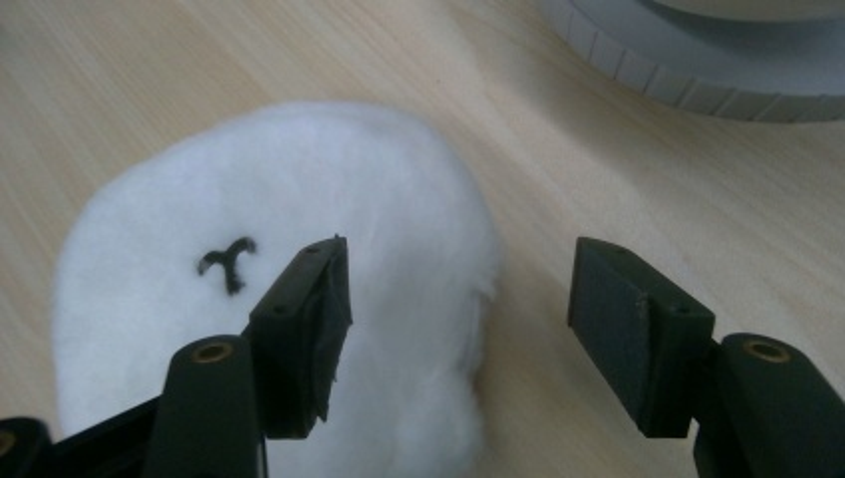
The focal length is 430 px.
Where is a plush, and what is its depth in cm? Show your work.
Position in the image: (270, 200)
Endpoints: (54, 289), (495, 289)
Apparent span = 495 - 54 = 441 px
Actual span ≈ 14.6 cm
Depth = focal length · actual span / apparent span = 430 · 14.6 / 441 = 14.2 cm
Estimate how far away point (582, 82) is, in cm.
14.5
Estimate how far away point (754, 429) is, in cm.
5.2
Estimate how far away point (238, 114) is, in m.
0.177
